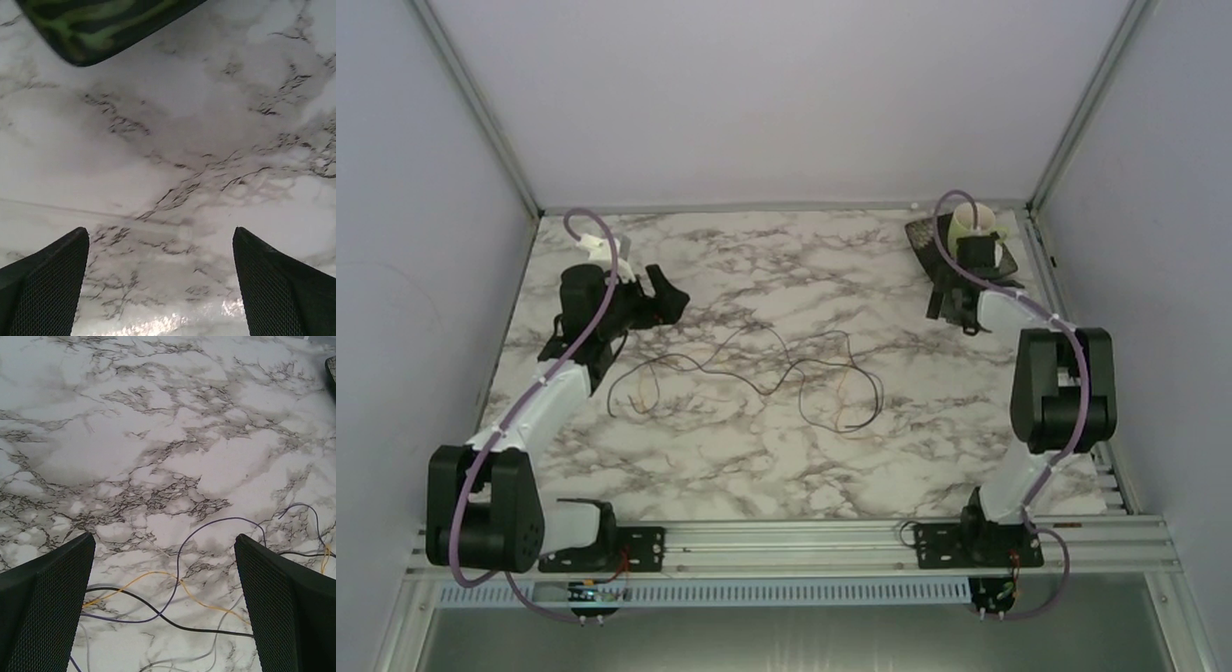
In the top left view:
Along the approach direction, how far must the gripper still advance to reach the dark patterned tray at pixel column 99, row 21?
7 cm from the fingertips.
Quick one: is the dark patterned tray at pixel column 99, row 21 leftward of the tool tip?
Yes.
